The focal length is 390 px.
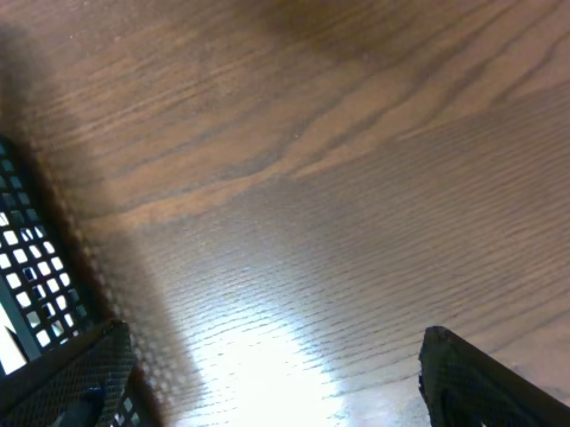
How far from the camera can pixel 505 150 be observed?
26.5cm

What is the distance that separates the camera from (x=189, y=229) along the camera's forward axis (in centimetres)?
27.5

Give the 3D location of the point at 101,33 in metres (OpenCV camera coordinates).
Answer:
(-0.127, -0.125, 0.261)

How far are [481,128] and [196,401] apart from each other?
11.18 inches

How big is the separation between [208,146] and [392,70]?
0.135 meters

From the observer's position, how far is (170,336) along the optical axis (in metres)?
0.284

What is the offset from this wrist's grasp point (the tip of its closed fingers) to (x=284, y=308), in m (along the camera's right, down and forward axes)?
(0.003, 0.035, 0.185)

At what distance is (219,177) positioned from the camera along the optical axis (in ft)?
0.887

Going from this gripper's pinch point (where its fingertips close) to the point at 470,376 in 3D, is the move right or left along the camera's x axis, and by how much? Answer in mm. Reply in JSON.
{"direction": "right", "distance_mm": 38}

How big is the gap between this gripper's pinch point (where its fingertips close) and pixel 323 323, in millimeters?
193

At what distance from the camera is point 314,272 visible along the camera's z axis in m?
0.276

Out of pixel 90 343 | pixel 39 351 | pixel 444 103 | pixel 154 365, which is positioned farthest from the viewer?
pixel 154 365

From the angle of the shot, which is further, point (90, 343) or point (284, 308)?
point (284, 308)

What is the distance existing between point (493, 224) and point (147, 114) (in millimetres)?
253

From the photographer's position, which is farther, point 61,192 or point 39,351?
point 61,192

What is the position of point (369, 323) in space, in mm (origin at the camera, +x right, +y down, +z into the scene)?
(61, 79, 280)

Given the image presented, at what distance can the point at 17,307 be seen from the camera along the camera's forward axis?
0.639 feet

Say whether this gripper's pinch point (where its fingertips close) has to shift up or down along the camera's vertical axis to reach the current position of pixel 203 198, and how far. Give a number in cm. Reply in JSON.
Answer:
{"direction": "up", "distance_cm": 4.5}

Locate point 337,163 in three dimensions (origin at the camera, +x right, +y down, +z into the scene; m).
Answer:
(0.036, -0.035, 0.268)

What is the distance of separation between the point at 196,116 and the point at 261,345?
17.1cm

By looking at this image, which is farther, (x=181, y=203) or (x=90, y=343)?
(x=181, y=203)

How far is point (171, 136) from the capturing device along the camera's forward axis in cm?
26.8

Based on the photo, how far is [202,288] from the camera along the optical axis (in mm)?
279

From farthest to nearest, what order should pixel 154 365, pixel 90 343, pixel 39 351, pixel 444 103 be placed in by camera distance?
1. pixel 154 365
2. pixel 444 103
3. pixel 39 351
4. pixel 90 343

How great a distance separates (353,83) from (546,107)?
130 mm

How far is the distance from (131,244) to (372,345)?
7.47 inches

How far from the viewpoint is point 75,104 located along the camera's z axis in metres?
0.266
